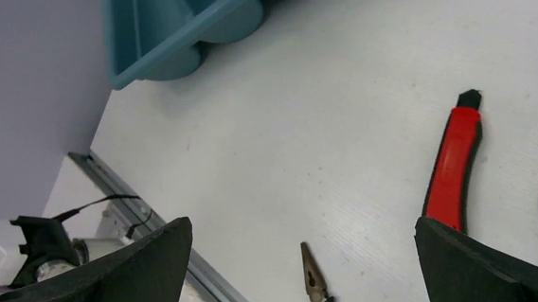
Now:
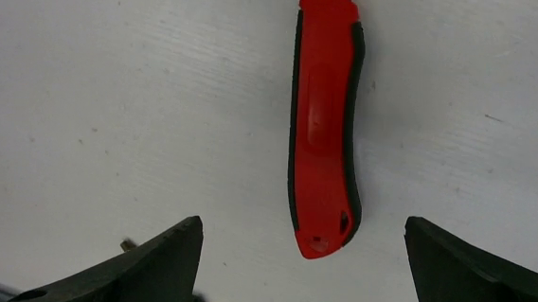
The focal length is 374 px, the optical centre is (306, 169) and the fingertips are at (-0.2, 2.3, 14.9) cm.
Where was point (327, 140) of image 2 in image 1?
[452, 178]
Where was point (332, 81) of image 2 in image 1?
[461, 145]
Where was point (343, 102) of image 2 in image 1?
[465, 157]
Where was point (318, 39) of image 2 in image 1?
[457, 124]
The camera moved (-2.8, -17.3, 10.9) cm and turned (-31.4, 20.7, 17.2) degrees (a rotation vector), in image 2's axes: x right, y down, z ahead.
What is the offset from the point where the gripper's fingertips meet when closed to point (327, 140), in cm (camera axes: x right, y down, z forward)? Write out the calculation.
In image 1: (452, 178)
Lens distortion: small
Corrected for the turn = (452, 178) rotated by (31.4, -20.7, -17.2) degrees = (283, -68)
Shift in y = -68 − 140 = -208 px
Pixels from centre = -68 − 169 = -237 px
Depth = (focal length × move down − pixels from centre × move ahead) / shift = (374 × (-17.3) − (-237) × 10.9) / (-208) = (-6470.2 − (-2583.3)) / (-208) = -3886.9 / (-208) = 18.7 cm
Right of the camera = (x − centre x) × depth / focal length = (327 − 306) × 18.7 / 374 = 1.1 cm
Down from the camera = (y − centre y) × depth / focal length = (140 − 169) × 18.7 / 374 = -1.4 cm
Offset = (right, down, depth) − fingertips = (1.1, -1.4, 18.7) − (-0.2, 2.3, 14.9) = (1.3, -3.7, 3.8) cm
Between the fingers? no
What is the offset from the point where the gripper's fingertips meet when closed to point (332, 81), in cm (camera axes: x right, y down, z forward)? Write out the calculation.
In image 1: (461, 145)
Lens distortion: small
Corrected for the turn = (461, 145) rotated by (31.4, -20.7, -17.2) degrees = (284, -115)
Shift in y = -115 − 81 = -196 px
Pixels from centre = -115 − 169 = -284 px
Depth = (focal length × move down − pixels from centre × move ahead) / shift = (374 × (-17.3) − (-284) × 10.9) / (-196) = (-6470.2 − (-3095.6)) / (-196) = -3374.6 / (-196) = 17.2 cm
Right of the camera = (x − centre x) × depth / focal length = (332 − 306) × 17.2 / 374 = 1.2 cm
Down from the camera = (y − centre y) × depth / focal length = (81 − 169) × 17.2 / 374 = -4.0 cm
Offset = (right, down, depth) − fingertips = (1.2, -4.0, 17.2) − (-0.2, 2.3, 14.9) = (1.4, -6.3, 2.3) cm
Between the fingers? no
